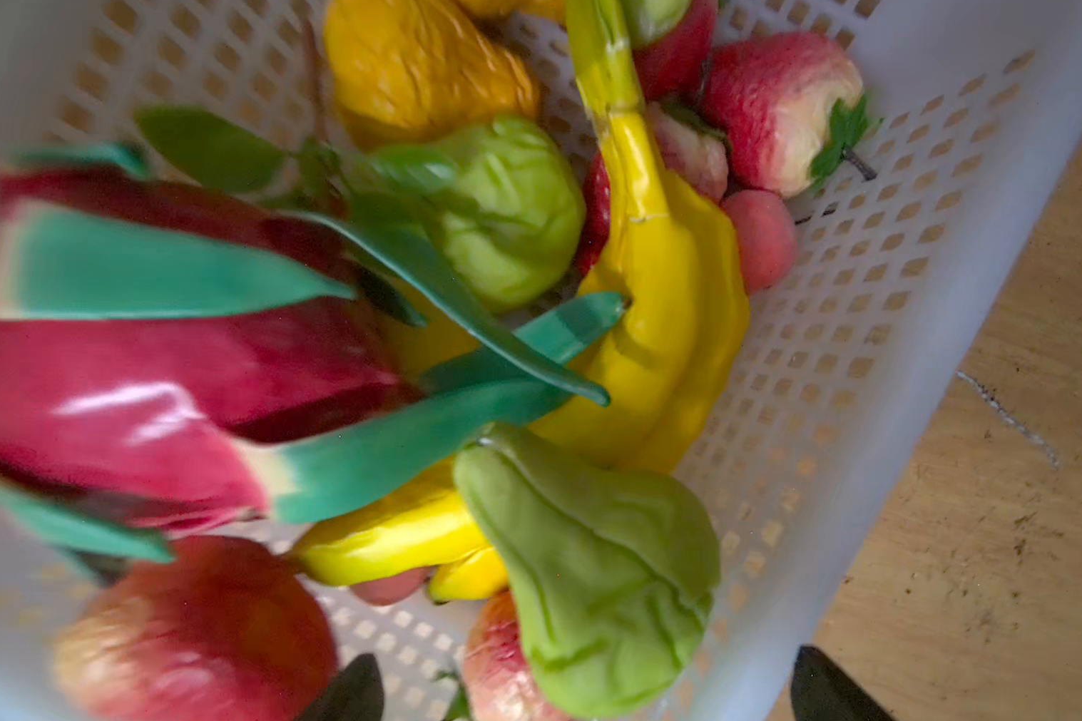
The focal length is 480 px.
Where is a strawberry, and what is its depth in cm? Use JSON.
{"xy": [783, 88], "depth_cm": 17.2}
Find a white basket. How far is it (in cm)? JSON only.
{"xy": [988, 61], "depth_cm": 14.6}
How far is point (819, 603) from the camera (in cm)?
12.7
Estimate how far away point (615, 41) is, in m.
0.127
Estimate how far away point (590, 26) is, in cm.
13.6
